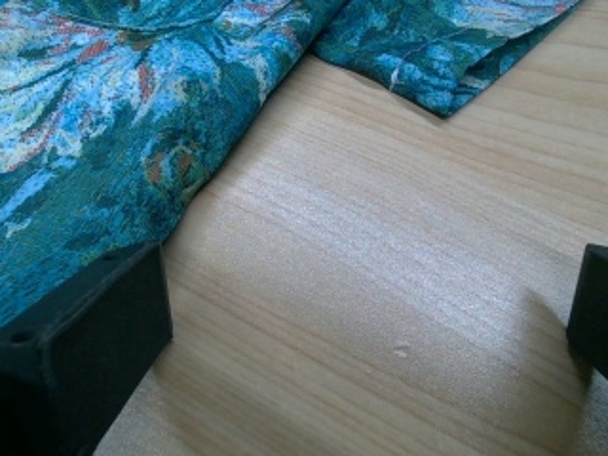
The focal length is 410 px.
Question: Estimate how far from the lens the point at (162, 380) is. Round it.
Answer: 4 inches

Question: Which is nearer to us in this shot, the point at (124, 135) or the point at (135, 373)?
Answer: The point at (135, 373)

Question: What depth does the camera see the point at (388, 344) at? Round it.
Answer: 4 inches

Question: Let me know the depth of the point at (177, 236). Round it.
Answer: 4 inches

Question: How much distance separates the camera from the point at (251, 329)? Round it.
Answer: 4 inches

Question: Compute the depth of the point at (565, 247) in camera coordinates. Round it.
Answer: 4 inches

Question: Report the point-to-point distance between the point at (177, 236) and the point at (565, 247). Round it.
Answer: 4 inches

